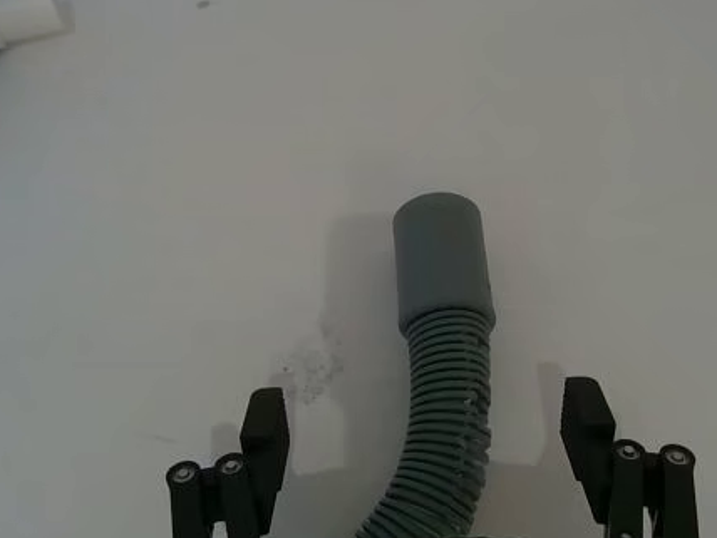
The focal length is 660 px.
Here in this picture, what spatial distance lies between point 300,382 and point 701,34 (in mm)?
198

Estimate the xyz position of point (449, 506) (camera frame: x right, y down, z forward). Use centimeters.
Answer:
(2.1, 5.5, 15.2)

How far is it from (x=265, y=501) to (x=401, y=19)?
18.4cm

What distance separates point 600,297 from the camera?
202 millimetres

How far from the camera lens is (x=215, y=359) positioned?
19.8cm

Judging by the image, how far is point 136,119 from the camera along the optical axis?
0.773 feet

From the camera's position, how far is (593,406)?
0.157 m

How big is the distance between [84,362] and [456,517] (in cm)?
11.8

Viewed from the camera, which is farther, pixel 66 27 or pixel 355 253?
pixel 66 27

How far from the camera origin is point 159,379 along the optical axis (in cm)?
19.7

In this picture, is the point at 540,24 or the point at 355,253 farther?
the point at 540,24

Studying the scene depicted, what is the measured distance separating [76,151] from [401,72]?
117 millimetres

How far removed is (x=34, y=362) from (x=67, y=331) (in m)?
0.013

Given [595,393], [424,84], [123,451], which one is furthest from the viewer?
[424,84]

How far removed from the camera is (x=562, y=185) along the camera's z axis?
0.711 feet

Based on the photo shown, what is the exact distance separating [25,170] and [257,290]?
0.093 meters

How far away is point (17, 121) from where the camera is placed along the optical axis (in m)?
0.238

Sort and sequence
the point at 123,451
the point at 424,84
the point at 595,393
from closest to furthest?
the point at 595,393
the point at 123,451
the point at 424,84

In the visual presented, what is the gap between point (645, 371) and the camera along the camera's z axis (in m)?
0.193

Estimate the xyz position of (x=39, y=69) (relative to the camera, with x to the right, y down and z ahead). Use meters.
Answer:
(-0.117, -0.073, 0.248)

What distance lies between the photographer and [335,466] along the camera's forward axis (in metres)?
0.185

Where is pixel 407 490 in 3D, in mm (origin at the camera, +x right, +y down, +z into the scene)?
(12, 53, 156)

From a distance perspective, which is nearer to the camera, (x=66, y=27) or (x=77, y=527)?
(x=77, y=527)
